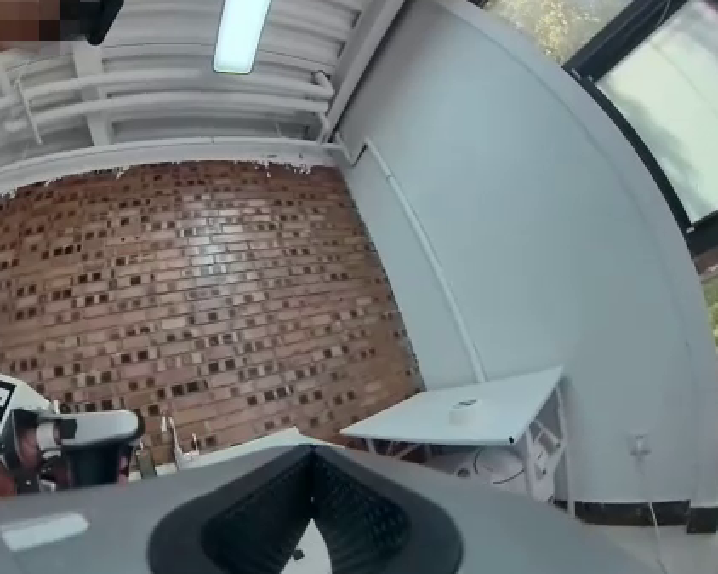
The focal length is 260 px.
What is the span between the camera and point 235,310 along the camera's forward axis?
3.685ft

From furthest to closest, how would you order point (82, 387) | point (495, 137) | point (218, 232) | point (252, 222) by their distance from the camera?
1. point (252, 222)
2. point (218, 232)
3. point (495, 137)
4. point (82, 387)

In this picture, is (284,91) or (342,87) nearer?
(284,91)

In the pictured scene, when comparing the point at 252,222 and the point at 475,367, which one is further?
the point at 252,222

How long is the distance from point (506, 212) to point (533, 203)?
122 mm

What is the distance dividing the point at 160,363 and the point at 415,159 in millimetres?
1638

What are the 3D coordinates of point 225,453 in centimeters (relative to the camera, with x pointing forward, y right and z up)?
(82.4, -53.2, -68.1)

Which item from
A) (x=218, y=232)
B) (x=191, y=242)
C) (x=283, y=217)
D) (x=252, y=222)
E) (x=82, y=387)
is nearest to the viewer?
(x=82, y=387)

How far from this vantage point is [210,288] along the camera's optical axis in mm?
1102

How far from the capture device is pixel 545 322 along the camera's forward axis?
37.61 inches

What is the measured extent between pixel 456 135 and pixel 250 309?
1.310 metres

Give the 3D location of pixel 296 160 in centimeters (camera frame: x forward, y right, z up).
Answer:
(177.9, -42.7, 93.1)

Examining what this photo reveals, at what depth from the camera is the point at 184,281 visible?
3.446 ft

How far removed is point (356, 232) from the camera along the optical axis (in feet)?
5.712

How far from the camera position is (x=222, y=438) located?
2.816 feet

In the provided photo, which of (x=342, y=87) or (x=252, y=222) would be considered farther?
(x=342, y=87)

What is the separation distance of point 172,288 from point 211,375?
0.455 metres

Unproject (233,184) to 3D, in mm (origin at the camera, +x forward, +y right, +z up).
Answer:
(1425, -741, 647)

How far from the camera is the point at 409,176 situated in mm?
1459

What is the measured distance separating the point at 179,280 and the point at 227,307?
27.1 centimetres

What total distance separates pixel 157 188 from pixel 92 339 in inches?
35.77

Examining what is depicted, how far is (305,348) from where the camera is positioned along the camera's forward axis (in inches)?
48.18

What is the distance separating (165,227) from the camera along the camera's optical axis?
1105 mm
